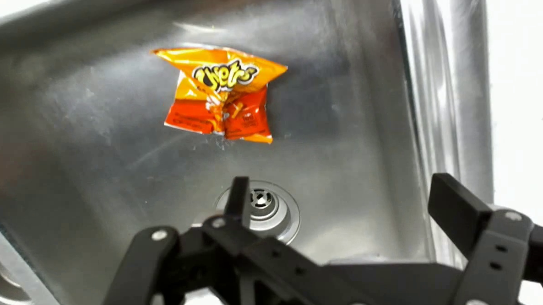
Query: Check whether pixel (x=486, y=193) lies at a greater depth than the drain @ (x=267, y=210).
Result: No
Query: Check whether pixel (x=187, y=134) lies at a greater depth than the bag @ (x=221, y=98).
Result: Yes
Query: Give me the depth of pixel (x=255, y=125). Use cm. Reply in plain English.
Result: Along the camera's viewing axis, pixel (x=255, y=125) is 37.2 cm out.
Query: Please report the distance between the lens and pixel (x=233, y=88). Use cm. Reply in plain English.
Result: The z-distance from the camera to pixel (x=233, y=88) is 32.5 cm.
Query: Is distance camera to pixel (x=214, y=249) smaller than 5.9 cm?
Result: No
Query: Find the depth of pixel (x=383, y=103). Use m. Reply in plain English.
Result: In camera coordinates, pixel (x=383, y=103) has a depth of 0.326 m.
